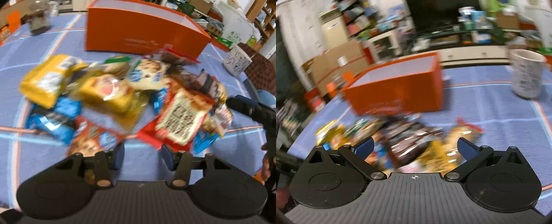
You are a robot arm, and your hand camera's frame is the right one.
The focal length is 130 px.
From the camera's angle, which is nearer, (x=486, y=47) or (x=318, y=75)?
(x=486, y=47)

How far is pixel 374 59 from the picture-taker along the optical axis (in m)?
1.867

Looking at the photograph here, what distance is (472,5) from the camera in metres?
1.100

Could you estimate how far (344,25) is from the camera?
1.813 meters

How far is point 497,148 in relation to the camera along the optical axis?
177 millimetres

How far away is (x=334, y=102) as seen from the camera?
58.5 cm

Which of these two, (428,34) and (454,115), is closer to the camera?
(454,115)

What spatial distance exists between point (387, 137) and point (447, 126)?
120 mm

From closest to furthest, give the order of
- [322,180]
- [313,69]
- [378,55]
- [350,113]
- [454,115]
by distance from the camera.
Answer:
[322,180] < [454,115] < [350,113] < [313,69] < [378,55]

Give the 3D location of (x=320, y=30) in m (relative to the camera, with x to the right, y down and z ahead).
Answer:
(-1.833, -1.480, 1.579)

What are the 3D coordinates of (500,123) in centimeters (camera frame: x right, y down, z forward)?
(16.4, 2.9, 21.6)

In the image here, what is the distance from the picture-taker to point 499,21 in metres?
1.001

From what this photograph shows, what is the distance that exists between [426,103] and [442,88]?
8.6cm

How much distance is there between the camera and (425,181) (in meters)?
0.055

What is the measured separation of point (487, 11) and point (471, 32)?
60.7 cm

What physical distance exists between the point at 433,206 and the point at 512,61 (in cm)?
34.2

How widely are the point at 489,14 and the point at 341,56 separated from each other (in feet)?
6.952

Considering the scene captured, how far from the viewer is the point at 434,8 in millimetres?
1314

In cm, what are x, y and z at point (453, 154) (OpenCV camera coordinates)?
(5.3, 6.8, 17.6)

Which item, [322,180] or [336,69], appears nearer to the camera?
[322,180]

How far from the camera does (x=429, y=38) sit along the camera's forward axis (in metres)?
1.478

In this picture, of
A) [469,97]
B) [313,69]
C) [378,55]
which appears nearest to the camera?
[469,97]

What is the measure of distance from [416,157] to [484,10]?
6.717ft
